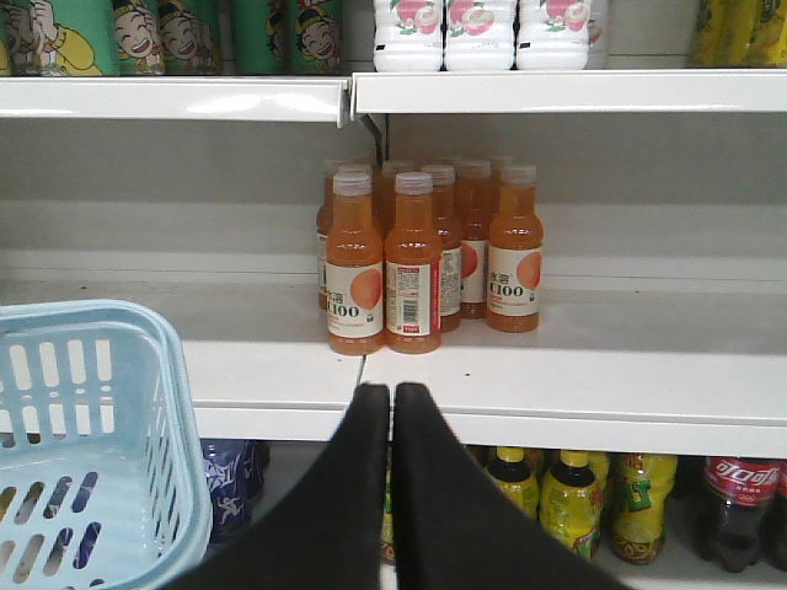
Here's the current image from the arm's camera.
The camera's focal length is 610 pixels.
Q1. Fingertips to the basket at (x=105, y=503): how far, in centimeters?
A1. 37.3 centimeters

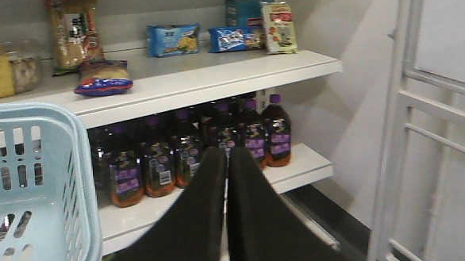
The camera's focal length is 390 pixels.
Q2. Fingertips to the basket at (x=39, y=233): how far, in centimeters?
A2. 38.7 centimeters

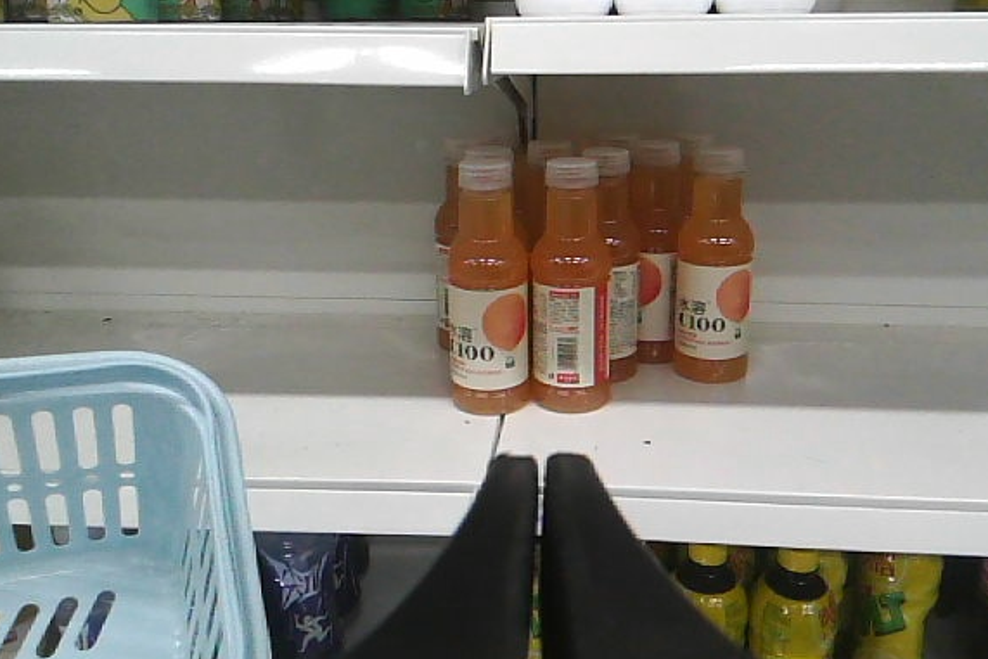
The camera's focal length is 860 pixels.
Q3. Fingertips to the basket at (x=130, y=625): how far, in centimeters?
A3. 38.7 centimeters

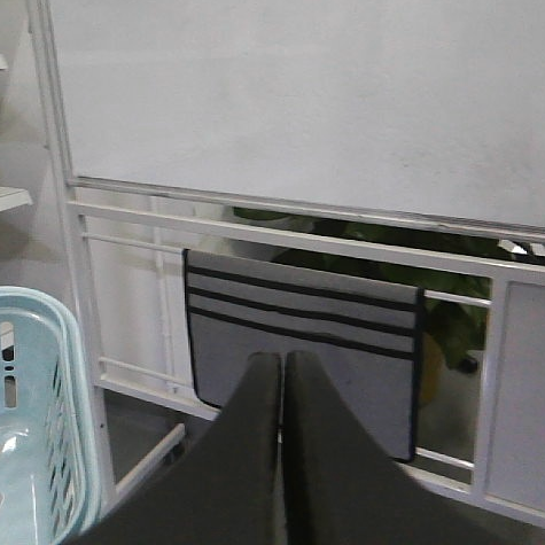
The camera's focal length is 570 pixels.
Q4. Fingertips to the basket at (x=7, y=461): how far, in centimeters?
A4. 38.7 centimeters

